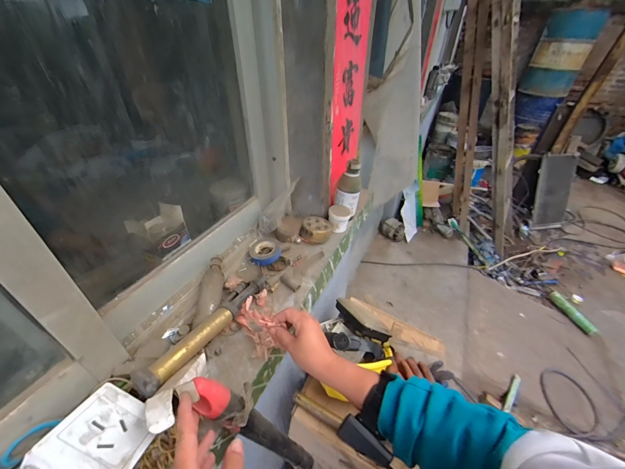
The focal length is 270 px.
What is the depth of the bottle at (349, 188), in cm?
71.0
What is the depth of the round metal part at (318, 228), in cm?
68.1
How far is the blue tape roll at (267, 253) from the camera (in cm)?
60.9
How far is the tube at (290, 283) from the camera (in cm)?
56.1
